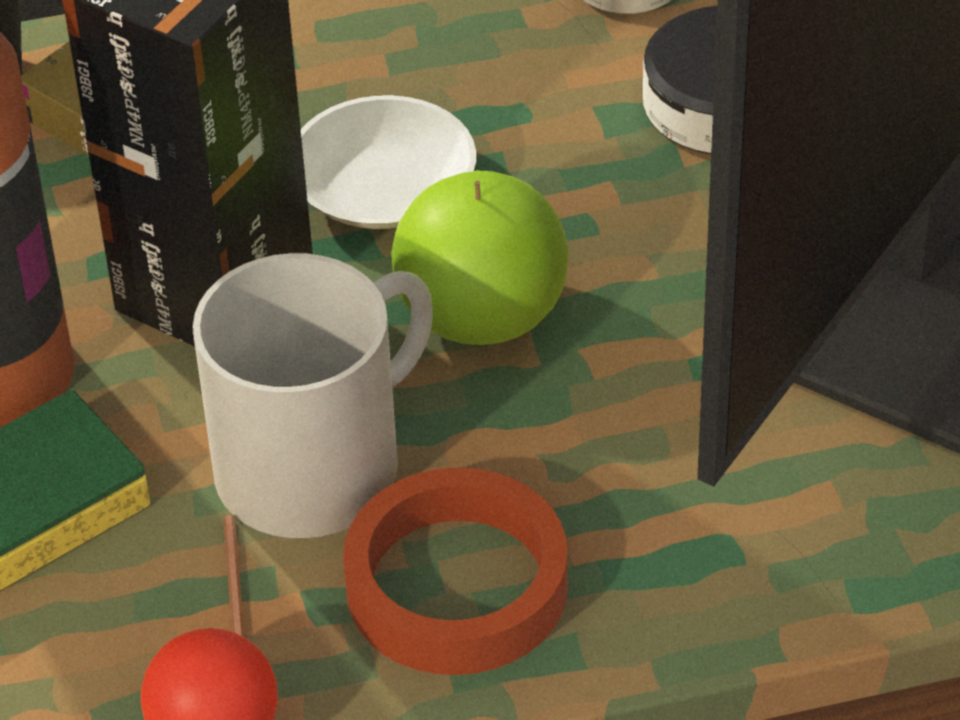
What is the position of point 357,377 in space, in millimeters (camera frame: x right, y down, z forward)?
(-53, 8, 1237)

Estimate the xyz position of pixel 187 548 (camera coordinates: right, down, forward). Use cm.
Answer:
(-13.1, 8.5, 129.3)

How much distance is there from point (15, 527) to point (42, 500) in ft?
0.061

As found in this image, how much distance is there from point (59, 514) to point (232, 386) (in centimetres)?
10.6

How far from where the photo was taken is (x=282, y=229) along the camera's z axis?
4.464 feet

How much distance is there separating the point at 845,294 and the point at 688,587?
5.76 inches

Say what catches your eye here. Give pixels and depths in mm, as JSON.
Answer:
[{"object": "mug", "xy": [315, 429], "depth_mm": 1245}]

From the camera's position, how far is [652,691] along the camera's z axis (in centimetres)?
123.1

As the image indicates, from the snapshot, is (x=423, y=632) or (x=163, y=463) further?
(x=163, y=463)

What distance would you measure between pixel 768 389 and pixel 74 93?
443 mm

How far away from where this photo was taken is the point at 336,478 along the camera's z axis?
50.08 inches

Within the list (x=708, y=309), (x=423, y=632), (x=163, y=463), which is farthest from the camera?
(x=163, y=463)

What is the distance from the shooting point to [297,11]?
155.1cm

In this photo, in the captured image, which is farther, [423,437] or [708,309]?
[423,437]

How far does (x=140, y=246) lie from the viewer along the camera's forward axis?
1349 millimetres

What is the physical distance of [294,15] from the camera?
1549 millimetres

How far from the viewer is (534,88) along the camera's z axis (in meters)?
1.503

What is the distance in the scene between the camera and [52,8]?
6.527 feet
